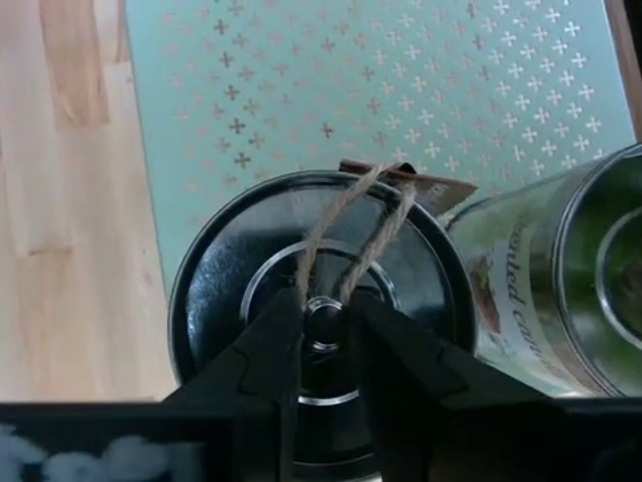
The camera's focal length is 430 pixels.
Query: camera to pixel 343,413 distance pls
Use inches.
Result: Roughly 4.2 inches
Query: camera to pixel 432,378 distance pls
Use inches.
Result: Roughly 2.6 inches
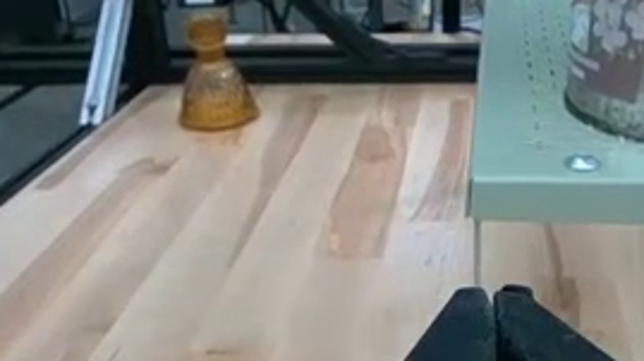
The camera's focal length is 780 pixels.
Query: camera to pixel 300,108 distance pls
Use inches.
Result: Roughly 27.8 inches
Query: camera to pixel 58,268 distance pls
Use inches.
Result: Roughly 19.1 inches
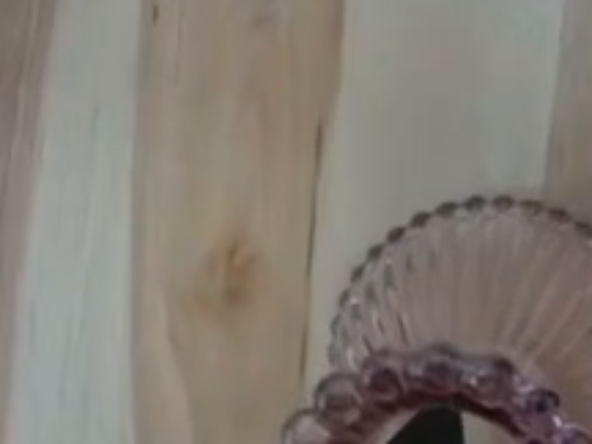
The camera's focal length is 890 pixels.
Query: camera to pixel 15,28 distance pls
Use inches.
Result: Roughly 9.2 inches
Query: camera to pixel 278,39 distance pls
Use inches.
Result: Roughly 8.6 inches
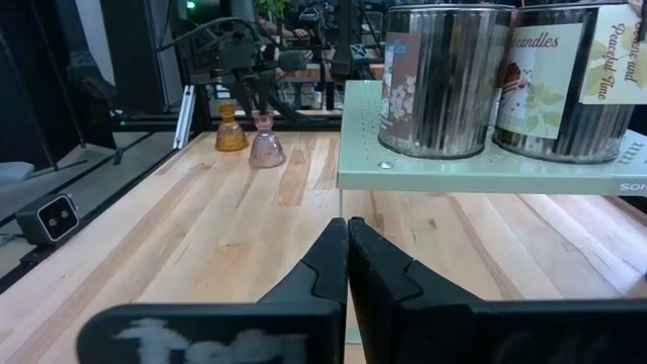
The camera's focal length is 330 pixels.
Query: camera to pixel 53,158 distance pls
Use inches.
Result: Roughly 95.4 inches
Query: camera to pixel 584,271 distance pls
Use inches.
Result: Roughly 13.2 inches
